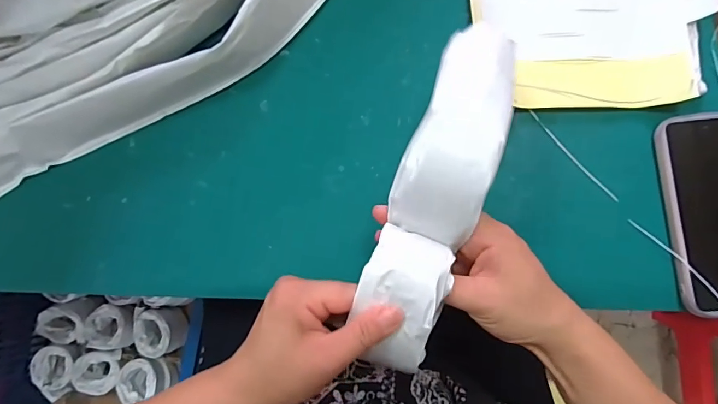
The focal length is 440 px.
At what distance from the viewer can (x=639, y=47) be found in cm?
39.3

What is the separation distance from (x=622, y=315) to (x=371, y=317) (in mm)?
1055

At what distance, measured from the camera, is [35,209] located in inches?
15.43

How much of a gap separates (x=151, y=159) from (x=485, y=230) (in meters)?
0.297

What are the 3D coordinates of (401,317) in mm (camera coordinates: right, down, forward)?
(26, 71, 267)

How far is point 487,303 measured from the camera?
0.902 ft

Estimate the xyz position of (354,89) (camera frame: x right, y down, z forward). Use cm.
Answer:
(-0.4, -10.5, 40.6)

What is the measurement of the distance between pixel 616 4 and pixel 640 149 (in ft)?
0.453

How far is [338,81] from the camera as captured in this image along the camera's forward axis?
0.407 metres

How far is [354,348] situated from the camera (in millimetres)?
259

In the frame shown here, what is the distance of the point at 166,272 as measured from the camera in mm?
381

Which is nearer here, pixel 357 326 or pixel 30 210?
pixel 357 326

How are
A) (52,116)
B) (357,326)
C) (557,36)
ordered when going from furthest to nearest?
(557,36) → (52,116) → (357,326)

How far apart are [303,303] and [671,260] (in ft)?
1.052

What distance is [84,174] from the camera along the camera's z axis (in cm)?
39.5

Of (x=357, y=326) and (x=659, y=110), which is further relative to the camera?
(x=659, y=110)

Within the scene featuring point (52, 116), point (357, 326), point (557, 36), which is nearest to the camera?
point (357, 326)

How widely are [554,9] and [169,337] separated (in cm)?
95.6

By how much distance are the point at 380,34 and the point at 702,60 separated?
0.977 ft

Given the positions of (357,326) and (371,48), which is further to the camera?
(371,48)

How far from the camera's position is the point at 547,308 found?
275 mm

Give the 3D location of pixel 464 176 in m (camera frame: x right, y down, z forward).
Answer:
(0.065, -0.016, 0.270)

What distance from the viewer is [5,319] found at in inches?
35.86
